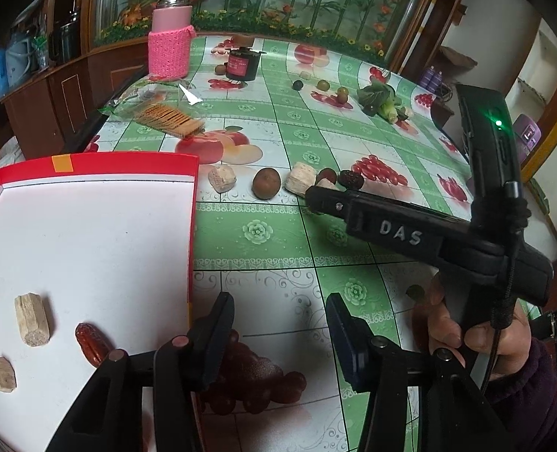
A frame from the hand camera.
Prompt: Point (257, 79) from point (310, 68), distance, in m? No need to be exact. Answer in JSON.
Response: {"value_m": 0.18}

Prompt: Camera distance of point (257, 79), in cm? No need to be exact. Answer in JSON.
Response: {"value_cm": 37}

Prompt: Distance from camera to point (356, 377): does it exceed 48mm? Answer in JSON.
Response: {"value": true}

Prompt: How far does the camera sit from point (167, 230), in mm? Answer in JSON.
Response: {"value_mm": 149}

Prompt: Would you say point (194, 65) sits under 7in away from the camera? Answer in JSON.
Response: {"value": false}

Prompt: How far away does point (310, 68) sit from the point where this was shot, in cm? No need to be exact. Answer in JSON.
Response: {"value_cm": 46}

